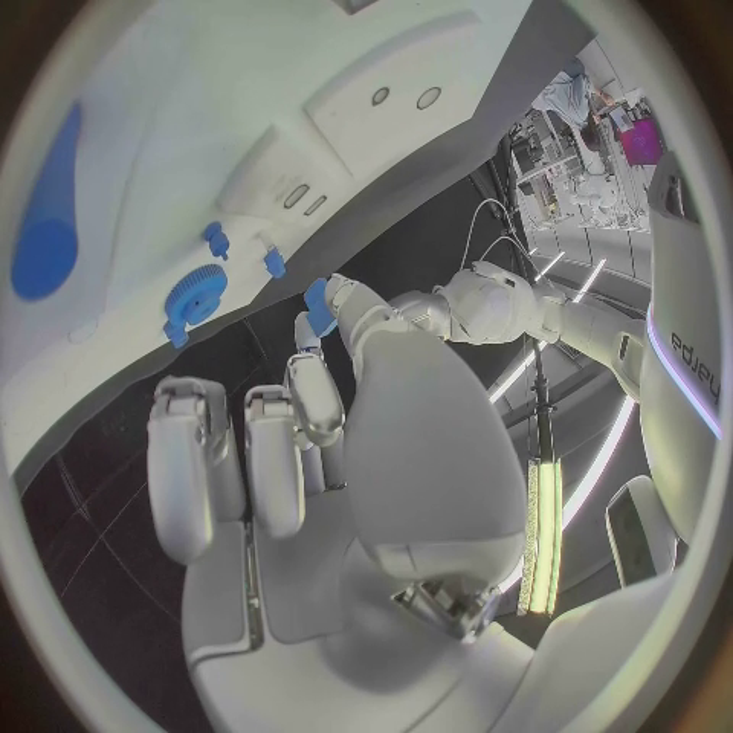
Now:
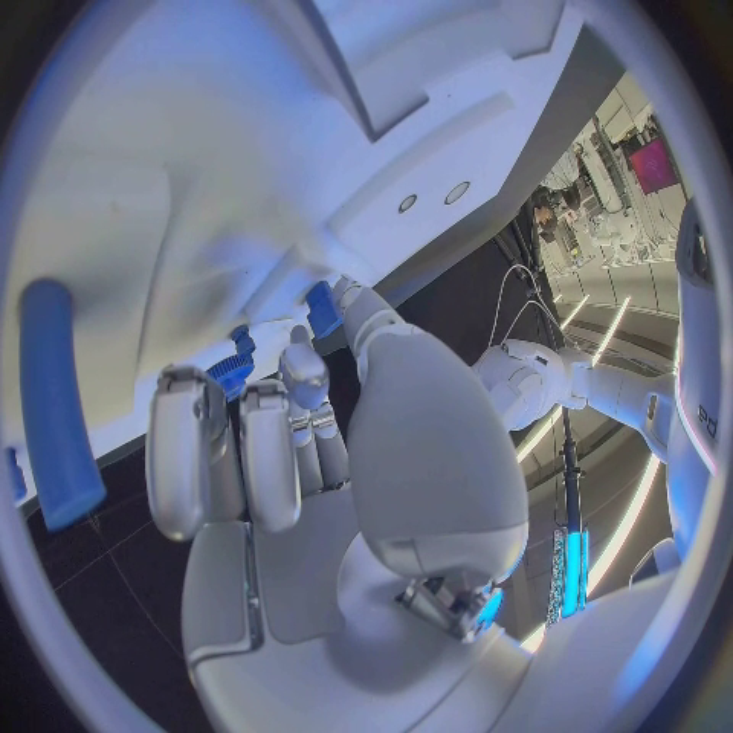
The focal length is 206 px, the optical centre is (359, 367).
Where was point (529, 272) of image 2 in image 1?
[504, 209]
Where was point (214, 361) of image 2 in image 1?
[187, 269]
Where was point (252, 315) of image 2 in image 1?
[226, 204]
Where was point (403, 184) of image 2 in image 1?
[376, 74]
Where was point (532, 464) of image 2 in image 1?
[504, 408]
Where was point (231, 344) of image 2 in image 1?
[204, 245]
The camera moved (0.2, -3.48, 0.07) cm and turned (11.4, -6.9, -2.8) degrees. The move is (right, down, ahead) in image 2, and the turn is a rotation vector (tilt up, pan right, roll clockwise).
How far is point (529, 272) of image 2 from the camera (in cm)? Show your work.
In image 1: (504, 209)
Lens distortion: too large to triangulate
Estimated depth ≈ 48.7 cm
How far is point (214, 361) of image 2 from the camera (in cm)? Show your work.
In image 1: (187, 269)
Lens distortion: too large to triangulate
Estimated depth ≈ 14.0 cm
